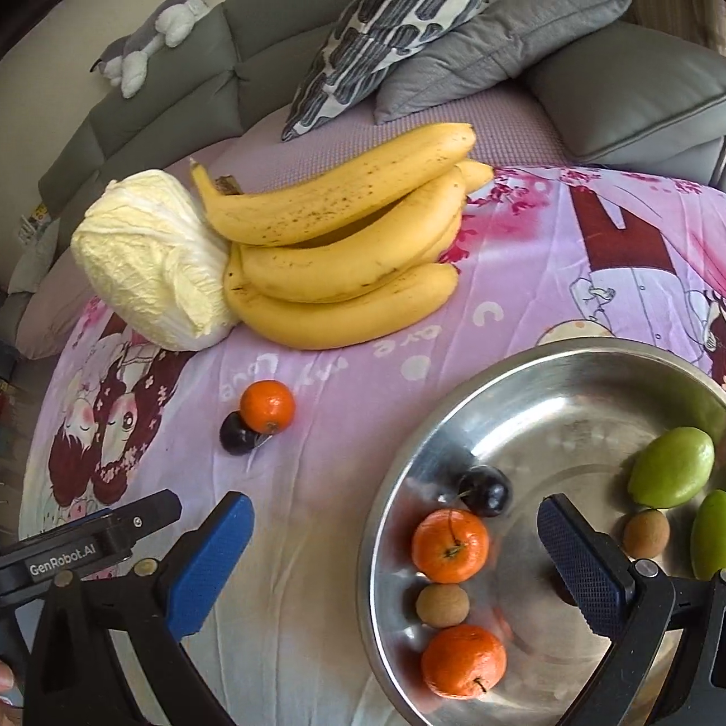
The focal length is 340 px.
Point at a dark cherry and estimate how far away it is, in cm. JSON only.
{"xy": [484, 487], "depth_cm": 15.5}
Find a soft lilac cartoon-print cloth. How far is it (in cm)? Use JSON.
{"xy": [555, 253], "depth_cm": 22.3}
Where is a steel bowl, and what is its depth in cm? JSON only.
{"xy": [561, 417], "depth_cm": 17.7}
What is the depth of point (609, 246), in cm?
21.3
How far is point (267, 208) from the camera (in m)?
0.176
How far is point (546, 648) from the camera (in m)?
0.131
